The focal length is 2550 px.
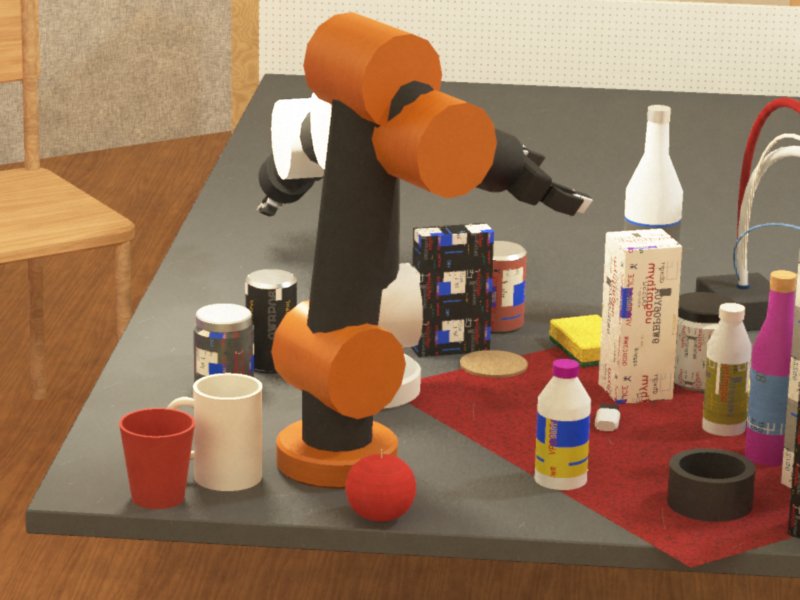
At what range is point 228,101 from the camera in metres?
6.64

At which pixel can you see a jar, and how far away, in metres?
[223,341], 3.177 metres

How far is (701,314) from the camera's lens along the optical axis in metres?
3.22

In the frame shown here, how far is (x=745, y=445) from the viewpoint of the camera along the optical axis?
3.06 metres

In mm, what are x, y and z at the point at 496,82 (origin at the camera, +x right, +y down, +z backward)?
(176, -397, -4654)

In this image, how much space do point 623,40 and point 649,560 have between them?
1937 millimetres

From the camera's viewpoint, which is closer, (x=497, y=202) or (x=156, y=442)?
(x=156, y=442)

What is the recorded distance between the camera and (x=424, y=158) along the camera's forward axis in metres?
2.79

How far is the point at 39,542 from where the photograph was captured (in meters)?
4.31

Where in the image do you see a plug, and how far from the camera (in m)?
(607, 417), 3.124 m

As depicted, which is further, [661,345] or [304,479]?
[661,345]

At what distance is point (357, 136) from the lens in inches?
112.32

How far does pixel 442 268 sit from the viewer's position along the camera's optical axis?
130.47 inches

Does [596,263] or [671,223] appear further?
[596,263]

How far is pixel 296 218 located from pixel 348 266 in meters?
1.00

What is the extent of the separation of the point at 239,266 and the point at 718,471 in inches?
38.11

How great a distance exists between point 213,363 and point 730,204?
112.9cm

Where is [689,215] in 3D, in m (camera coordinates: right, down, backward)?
(0.448, -0.131, -3.942)

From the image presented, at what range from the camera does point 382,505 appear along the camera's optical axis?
283.0cm
